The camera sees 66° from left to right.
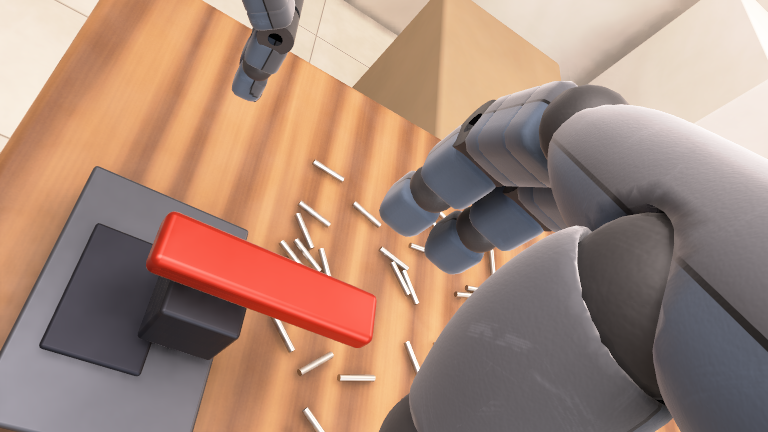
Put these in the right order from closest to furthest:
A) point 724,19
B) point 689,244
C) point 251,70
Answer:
point 689,244, point 251,70, point 724,19

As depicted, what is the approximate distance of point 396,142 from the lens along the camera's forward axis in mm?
680

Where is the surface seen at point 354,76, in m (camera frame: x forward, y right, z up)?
(1.894, -0.094, 0.446)

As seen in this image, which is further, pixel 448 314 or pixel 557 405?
pixel 448 314

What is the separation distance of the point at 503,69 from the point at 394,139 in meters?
0.881

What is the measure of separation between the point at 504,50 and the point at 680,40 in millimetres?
706

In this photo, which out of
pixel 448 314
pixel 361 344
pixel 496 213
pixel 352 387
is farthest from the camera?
pixel 448 314

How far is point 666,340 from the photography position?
0.061 m

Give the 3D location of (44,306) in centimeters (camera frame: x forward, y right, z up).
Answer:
(35.8, -20.5, -5.5)

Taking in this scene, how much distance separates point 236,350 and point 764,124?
170.3cm

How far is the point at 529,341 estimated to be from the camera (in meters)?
0.071

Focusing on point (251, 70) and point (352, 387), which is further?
point (352, 387)

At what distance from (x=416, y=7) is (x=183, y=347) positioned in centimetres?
186.9

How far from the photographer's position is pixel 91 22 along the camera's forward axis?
0.515 m

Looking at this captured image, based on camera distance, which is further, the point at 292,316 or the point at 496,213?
the point at 292,316

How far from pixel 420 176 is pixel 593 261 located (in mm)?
101

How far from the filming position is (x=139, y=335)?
36.8 centimetres

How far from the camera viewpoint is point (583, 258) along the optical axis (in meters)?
0.073

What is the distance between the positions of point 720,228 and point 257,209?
48.6 cm

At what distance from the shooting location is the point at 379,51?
2036 millimetres

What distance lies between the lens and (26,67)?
4.139ft

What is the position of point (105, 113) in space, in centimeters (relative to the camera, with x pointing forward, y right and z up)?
(48.1, -22.6, 8.3)

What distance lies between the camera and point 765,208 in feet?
0.200
